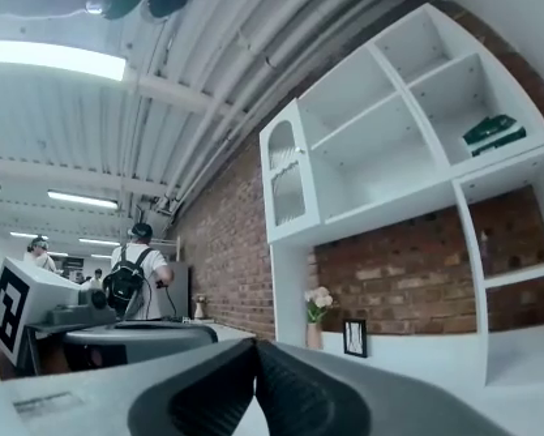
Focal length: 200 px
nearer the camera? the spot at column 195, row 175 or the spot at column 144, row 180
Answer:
The spot at column 195, row 175
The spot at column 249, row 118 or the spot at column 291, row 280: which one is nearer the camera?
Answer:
The spot at column 291, row 280
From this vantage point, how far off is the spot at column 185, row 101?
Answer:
~1.66 m
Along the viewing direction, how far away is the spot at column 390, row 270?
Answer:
~0.76 m
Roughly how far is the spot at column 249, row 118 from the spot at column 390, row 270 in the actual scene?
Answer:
~1.68 m
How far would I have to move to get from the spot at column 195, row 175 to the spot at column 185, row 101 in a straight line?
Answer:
~1.04 m
